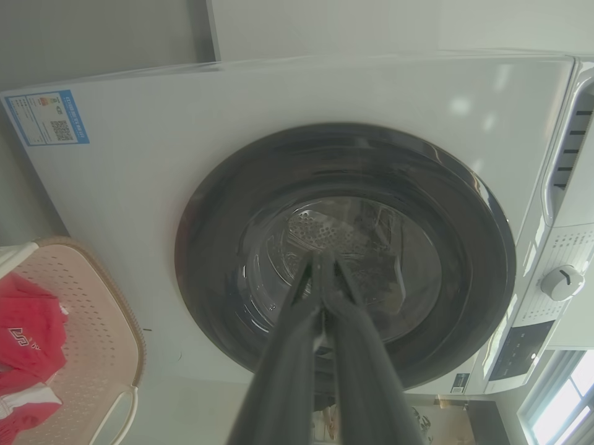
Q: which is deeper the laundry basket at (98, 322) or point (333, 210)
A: The laundry basket at (98, 322).
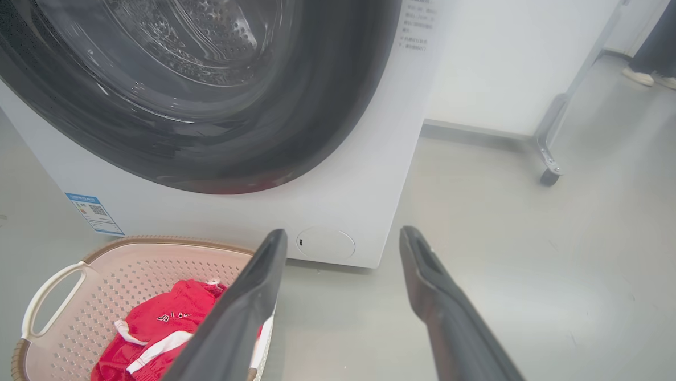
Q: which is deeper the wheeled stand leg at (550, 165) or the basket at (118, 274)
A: The wheeled stand leg.
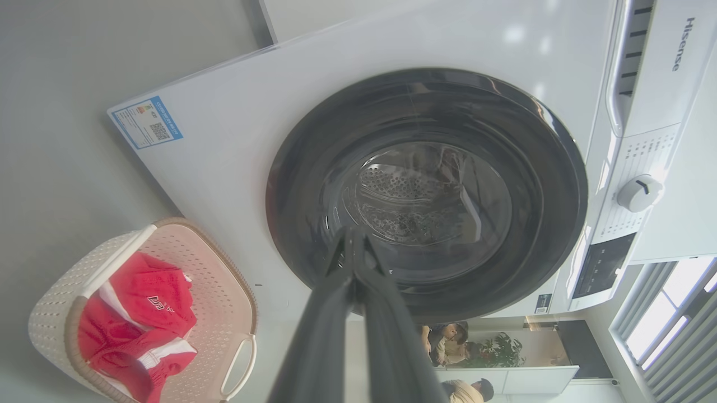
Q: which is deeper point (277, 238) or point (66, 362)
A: Point (277, 238).
